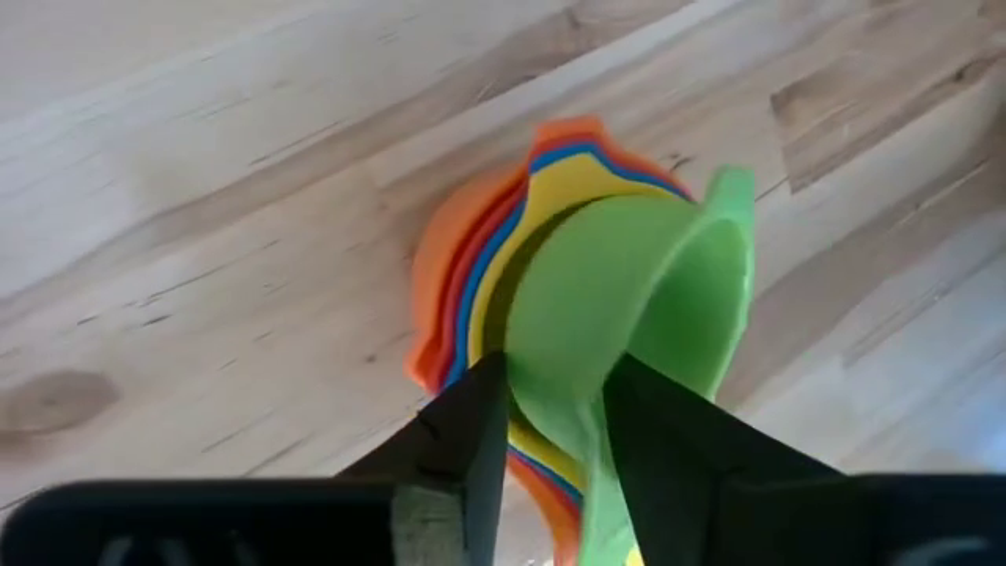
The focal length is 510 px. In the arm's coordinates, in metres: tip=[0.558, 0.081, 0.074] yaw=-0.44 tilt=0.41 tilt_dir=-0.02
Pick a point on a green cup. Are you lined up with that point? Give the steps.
Green cup: at (631, 307)
Spot straight below the gripper: (561, 372)
Offset right in the image ≈ 0.006 m
Offset up in the image ≈ 0.018 m
Image right, in the arm's axes = (cos(yaw), sin(yaw)) = (cos(-0.44), sin(-0.44)) = (0.905, -0.426)
Image up, in the arm's axes = (-sin(yaw), cos(yaw)) = (0.426, 0.905)
Move = offset right * image right + offset up * image up = 0.006 * (0.905, -0.426) + 0.018 * (0.426, 0.905) = (0.013, 0.014) m
Goal = tip + move = (0.558, 0.081) + (0.013, 0.014) = (0.571, 0.095) m
Distance to move = sqrt(0.013^2 + 0.014^2) = 0.019 m
Lined up (within 0.02 m)? 0.019 < 0.02, so yes
